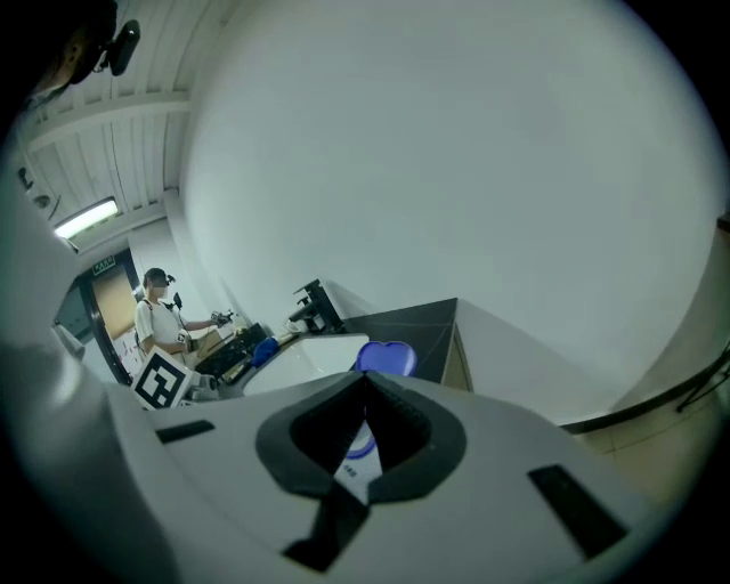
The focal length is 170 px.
<question>Tell me how far into the scene point (285, 258) sits, measured from the camera.
Options: 1047 mm | 658 mm | 2651 mm | 1666 mm</question>
<answer>658 mm</answer>
<question>Tell me how far into the scene point (342, 155) sits, measured from the camera.
Options: 179 mm | 373 mm</question>
<answer>373 mm</answer>
<question>Tell me how far into the scene point (483, 337) sits, measured from the camera.
Options: 93 mm | 191 mm | 392 mm | 45 mm</question>
<answer>392 mm</answer>
<question>Tell me how far into the scene point (226, 199) sits, measured from the camera.
Options: 3180 mm | 1543 mm | 748 mm | 363 mm</question>
<answer>748 mm</answer>
<question>Tell me how far into the scene point (267, 318) sits, measured from the camera.
Options: 1416 mm | 1003 mm | 1998 mm | 711 mm</question>
<answer>1003 mm</answer>
<question>Tell me how far into the scene point (324, 169) sits, measured from the camera.
Options: 414 mm | 267 mm | 642 mm</question>
<answer>414 mm</answer>
<question>How far does the camera sit from point (418, 175)?
Options: 319 mm | 59 mm | 182 mm | 104 mm</question>
<answer>319 mm</answer>
<question>Judging from the image, how far is point (285, 258) from point (324, 169)?
Options: 188 mm | 382 mm</question>
<answer>382 mm</answer>
